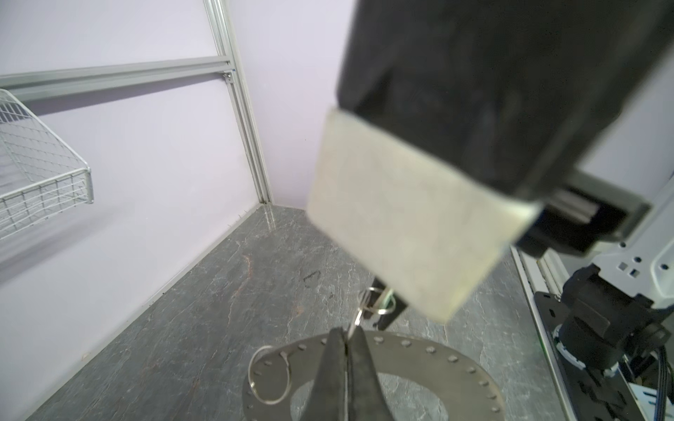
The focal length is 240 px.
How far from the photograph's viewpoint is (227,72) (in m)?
0.624

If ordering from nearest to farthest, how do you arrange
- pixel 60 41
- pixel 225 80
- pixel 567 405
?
pixel 567 405, pixel 60 41, pixel 225 80

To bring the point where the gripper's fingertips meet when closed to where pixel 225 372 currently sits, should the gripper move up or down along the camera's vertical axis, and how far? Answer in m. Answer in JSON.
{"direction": "down", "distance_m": 0.191}

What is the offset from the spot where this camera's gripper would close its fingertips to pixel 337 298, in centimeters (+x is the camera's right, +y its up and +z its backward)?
(-0.6, -11.7, -37.5)

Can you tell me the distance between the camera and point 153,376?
0.373 metres

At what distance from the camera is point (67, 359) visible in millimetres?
396

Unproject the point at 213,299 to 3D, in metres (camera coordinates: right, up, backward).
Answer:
(-0.262, -0.176, -0.486)

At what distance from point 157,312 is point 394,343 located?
55.4 cm

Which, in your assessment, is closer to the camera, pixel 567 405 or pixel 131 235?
pixel 567 405

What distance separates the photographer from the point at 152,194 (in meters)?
0.505

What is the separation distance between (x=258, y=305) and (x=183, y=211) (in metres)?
0.299

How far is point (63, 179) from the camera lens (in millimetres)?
260

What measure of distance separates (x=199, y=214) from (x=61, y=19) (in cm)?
38.6

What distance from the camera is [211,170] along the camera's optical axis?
2.089 ft

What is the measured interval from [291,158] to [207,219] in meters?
0.284

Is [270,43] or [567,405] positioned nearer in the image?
[567,405]

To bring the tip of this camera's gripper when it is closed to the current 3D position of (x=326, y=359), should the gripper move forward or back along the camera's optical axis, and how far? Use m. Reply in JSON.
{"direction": "back", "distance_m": 0.019}

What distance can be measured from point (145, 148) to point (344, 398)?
0.602m

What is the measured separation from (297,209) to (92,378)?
51.6 centimetres

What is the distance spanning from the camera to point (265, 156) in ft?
2.491

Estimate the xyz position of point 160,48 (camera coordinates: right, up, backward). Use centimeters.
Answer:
(-36.5, 30.1, -47.8)

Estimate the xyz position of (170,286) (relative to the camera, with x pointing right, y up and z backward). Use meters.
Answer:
(-0.376, -0.163, -0.521)

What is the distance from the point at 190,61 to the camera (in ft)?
1.702

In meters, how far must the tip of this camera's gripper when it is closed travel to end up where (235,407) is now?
0.352

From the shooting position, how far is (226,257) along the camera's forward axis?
58.6cm

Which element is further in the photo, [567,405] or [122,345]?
[122,345]

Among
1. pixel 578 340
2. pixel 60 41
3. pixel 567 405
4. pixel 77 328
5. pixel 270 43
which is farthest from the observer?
pixel 270 43
